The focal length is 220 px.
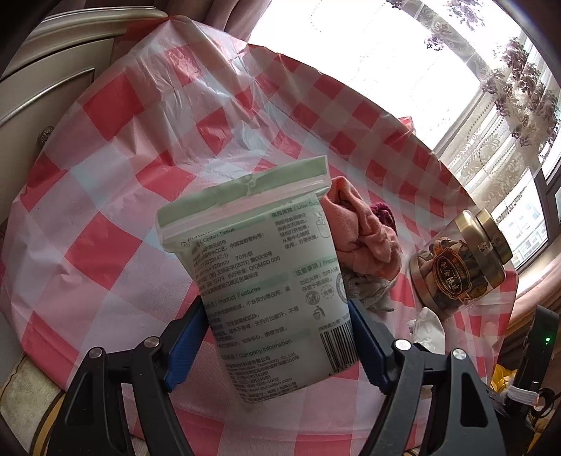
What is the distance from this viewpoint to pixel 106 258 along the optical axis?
0.136 m

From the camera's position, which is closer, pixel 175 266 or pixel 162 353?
pixel 162 353

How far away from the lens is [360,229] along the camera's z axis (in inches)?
6.02

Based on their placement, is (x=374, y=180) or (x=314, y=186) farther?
(x=374, y=180)

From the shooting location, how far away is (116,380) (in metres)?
0.055

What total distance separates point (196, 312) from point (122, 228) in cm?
12.6

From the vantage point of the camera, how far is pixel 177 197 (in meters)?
0.207

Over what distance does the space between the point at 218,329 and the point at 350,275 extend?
12.8cm

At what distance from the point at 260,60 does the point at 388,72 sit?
1.149ft

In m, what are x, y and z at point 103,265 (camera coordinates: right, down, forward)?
(-0.139, 0.019, 0.132)

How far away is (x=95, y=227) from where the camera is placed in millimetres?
141

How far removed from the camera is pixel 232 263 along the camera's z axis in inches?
3.67

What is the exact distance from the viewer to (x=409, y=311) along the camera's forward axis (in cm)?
24.9

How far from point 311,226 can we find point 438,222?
22.60 inches

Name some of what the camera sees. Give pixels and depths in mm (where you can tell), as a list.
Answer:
- pale green cotton tissue pack (259, 281): 92 mm
- cabinet (46, 88)

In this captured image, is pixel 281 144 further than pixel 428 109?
No

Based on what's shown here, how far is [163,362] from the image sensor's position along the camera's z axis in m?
0.063

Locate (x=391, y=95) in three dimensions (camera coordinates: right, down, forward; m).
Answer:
(0.318, -0.405, 0.431)
